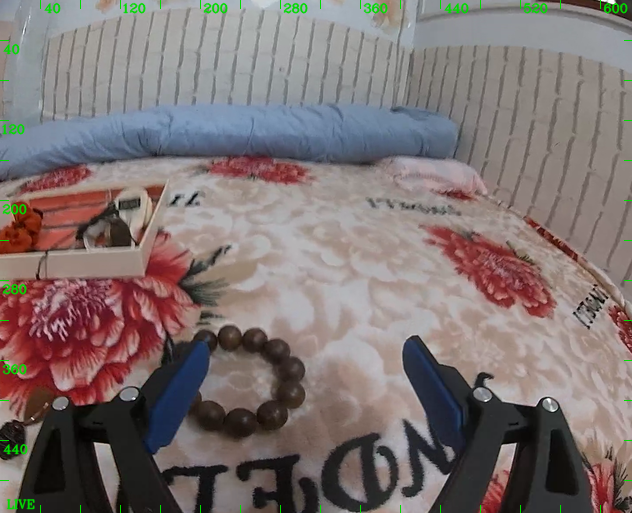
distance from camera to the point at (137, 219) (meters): 0.289
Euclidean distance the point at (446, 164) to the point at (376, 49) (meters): 0.757
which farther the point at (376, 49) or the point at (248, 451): point at (376, 49)
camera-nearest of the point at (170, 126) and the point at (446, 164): point at (170, 126)
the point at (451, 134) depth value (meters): 0.851
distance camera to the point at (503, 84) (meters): 0.667
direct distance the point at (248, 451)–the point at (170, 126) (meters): 0.810
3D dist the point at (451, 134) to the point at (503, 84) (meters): 0.321
